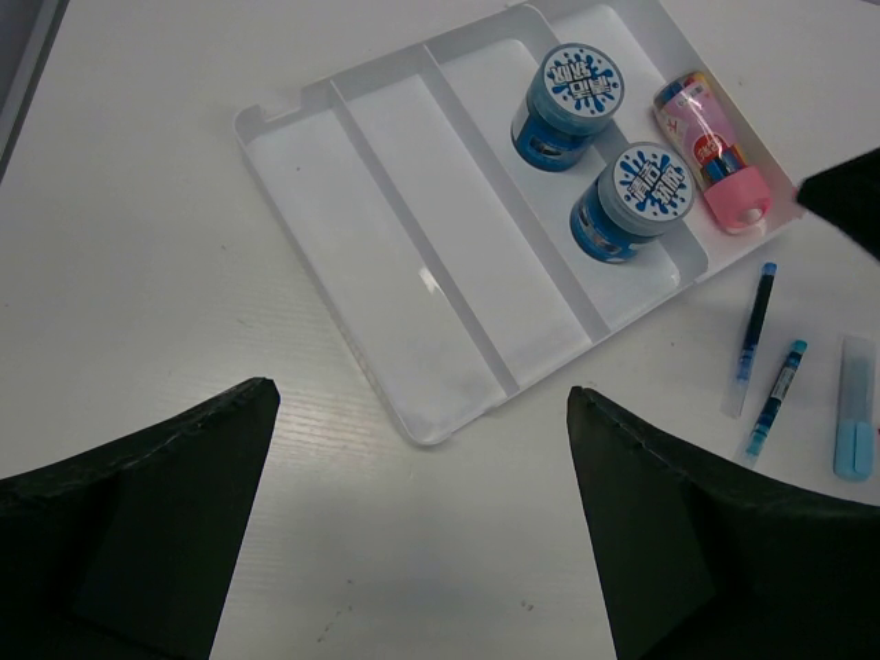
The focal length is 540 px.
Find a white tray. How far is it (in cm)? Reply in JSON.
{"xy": [462, 292], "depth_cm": 40.0}
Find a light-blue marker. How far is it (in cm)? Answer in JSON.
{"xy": [774, 402], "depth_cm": 42.1}
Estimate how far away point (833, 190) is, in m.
0.25
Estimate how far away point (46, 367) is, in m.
0.34
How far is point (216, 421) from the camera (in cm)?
11.4
